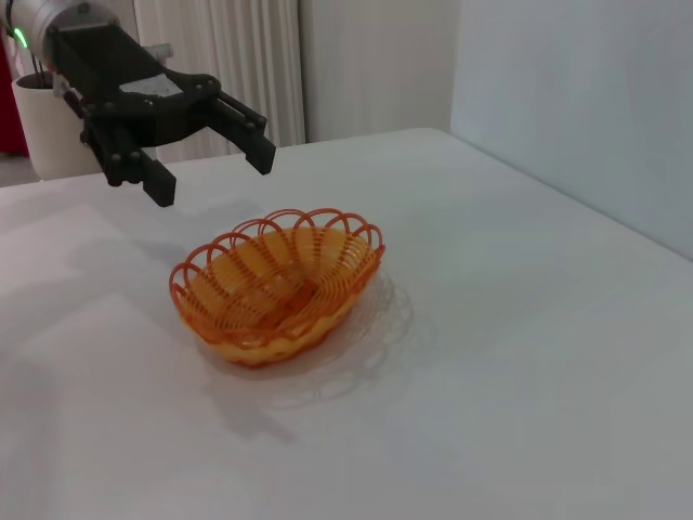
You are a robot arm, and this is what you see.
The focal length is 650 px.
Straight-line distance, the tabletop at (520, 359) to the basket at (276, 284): 7.5in.
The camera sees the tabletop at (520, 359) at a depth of 16.9in.
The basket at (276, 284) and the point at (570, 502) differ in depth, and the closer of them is the point at (570, 502).
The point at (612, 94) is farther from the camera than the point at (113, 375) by 7.2in.
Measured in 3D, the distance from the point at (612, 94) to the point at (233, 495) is 19.1in.
